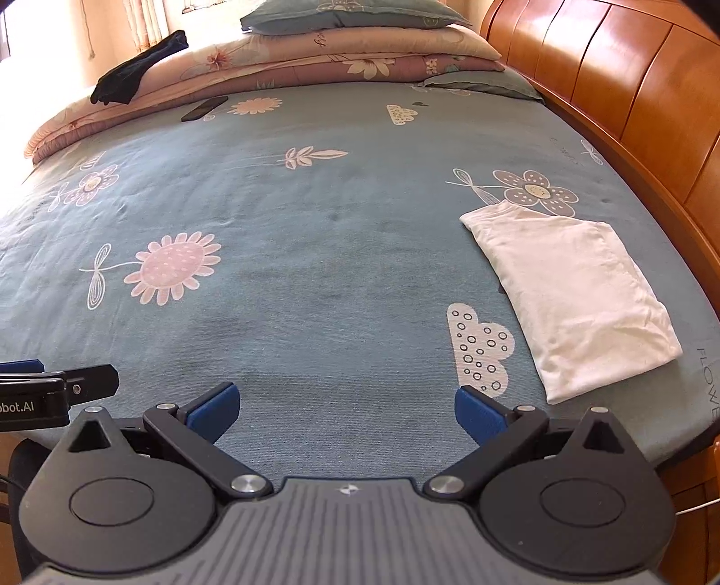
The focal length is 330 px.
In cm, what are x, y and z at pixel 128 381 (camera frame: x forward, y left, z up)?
(28.8, 22.8, -7.4)

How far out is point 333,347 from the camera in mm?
311

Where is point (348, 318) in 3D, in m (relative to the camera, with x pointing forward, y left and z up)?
(0.330, 0.001, -0.009)

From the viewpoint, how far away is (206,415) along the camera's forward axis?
0.333 ft

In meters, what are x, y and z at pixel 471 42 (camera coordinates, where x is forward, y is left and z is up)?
(0.767, -0.391, 0.858)

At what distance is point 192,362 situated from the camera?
0.992 ft

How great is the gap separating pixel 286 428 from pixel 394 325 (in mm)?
141

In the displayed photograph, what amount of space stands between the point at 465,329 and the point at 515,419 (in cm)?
24.2

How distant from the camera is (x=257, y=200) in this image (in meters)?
0.466

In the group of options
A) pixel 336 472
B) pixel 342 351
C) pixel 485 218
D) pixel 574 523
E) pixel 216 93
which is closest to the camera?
pixel 574 523

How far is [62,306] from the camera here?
0.355 meters

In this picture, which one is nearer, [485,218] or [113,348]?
[113,348]

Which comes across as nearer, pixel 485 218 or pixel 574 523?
pixel 574 523

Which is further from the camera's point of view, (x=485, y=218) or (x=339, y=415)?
(x=485, y=218)

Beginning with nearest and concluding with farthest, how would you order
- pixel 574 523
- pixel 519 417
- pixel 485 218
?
pixel 574 523
pixel 519 417
pixel 485 218

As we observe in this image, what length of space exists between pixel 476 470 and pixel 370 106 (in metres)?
0.837

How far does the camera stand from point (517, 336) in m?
0.311

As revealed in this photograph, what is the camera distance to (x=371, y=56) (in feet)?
2.739

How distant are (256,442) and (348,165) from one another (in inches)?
17.26

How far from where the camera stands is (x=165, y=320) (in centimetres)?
33.4

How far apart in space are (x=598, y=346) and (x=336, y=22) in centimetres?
105.9

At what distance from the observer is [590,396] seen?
0.262m

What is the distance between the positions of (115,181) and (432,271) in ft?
2.228
